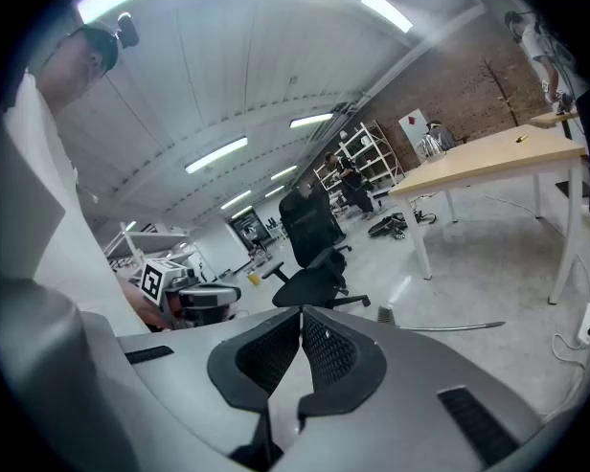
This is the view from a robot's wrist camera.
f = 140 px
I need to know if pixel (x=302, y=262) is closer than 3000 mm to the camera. yes
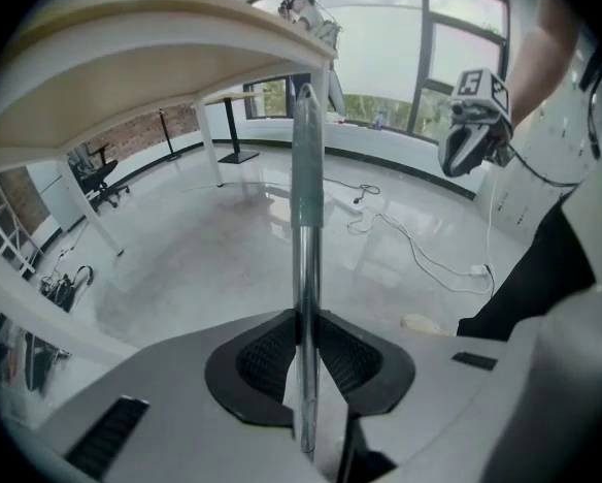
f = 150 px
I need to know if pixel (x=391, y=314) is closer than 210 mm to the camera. no
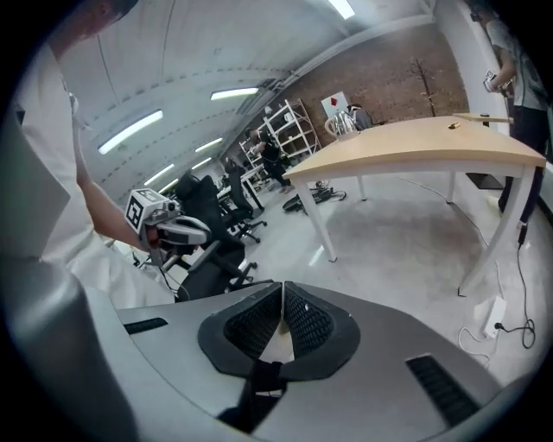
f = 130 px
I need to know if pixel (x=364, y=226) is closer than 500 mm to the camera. no
